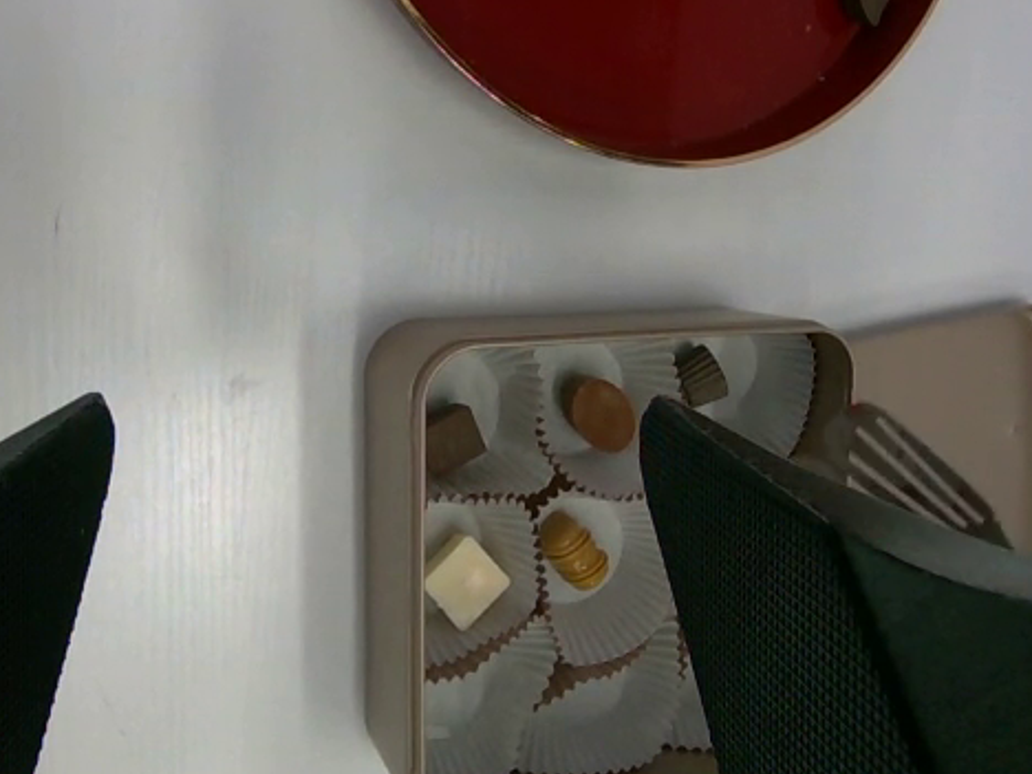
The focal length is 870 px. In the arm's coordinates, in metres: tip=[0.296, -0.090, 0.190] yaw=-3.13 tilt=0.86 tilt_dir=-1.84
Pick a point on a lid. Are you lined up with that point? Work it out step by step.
Lid: at (973, 380)
Going straight down, the gripper lands at: (231, 336)
Gap right in the picture ≈ 0.370 m
Gap up in the picture ≈ -0.031 m
Picture right, in the arm's axes = (cos(yaw), sin(yaw)) = (cos(-3.13), sin(-3.13)) = (-1.000, -0.012)
Picture up, in the arm's axes = (-sin(yaw), cos(yaw)) = (0.012, -1.000)
Move = gap right × picture right + gap up × picture up = 0.370 × (-1.000, -0.012) + (-0.031) × (0.012, -1.000) = (-0.370, 0.027) m
Goal = tip + move = (0.296, -0.090) + (-0.370, 0.027) = (-0.074, -0.063) m
Distance to move = √((-0.370)² + 0.027²) = 0.371 m
Lined up (within 0.02 m)? 0.371 ≥ 0.02, so no
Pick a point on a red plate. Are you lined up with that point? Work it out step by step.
Red plate: at (660, 20)
Going straight down, the gripper lands at: (231, 336)
Gap right in the picture ≈ 0.173 m
Gap up in the picture ≈ 0.126 m
Picture right, in the arm's axes = (cos(yaw), sin(yaw)) = (cos(-3.13), sin(-3.13)) = (-1.000, -0.012)
Picture up, in the arm's axes = (-sin(yaw), cos(yaw)) = (0.012, -1.000)
Move = gap right × picture right + gap up × picture up = 0.173 × (-1.000, -0.012) + 0.126 × (0.012, -1.000) = (-0.171, -0.128) m
Goal = tip + move = (0.296, -0.090) + (-0.171, -0.128) = (0.125, -0.218) m
Distance to move = √((-0.171)² + (-0.128)²) = 0.214 m
Lined up (within 0.02 m)? 0.214 ≥ 0.02, so no
